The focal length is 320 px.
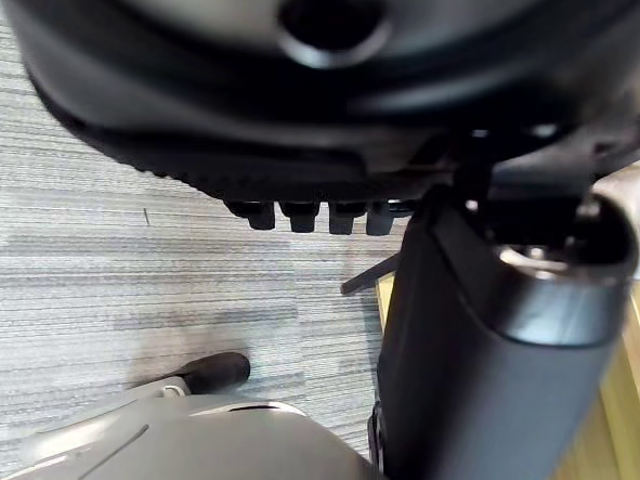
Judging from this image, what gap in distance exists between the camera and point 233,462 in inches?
2.99

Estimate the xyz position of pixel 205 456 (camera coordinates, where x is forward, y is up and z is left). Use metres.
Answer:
(0.083, -0.058, 0.031)

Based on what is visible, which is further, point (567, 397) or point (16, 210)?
point (16, 210)

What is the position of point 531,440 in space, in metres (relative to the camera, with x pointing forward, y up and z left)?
(0.043, -0.028, -0.030)

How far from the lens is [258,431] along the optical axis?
8.8 centimetres

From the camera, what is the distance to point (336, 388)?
56.1 centimetres

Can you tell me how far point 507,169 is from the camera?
1.95 inches

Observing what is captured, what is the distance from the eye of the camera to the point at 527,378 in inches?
1.59

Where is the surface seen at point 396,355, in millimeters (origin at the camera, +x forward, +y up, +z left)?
(59, -22, -14)

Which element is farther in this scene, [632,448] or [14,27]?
[632,448]

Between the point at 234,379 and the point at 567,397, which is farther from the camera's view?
the point at 234,379

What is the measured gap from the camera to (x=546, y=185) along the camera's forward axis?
5.0cm

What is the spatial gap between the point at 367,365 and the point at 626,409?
15.67 inches

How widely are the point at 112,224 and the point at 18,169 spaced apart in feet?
0.492

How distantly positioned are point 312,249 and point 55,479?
1.566 feet

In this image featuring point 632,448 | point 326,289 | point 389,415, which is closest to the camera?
point 389,415

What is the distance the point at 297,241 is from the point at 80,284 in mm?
343

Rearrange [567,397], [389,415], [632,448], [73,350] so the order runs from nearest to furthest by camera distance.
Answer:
[567,397]
[389,415]
[632,448]
[73,350]

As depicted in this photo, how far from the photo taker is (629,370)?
23.6 centimetres

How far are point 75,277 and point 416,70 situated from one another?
0.582 metres

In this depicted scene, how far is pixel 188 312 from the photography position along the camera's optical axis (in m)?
0.517

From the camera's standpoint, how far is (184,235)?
0.546 metres

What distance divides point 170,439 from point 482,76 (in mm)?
121
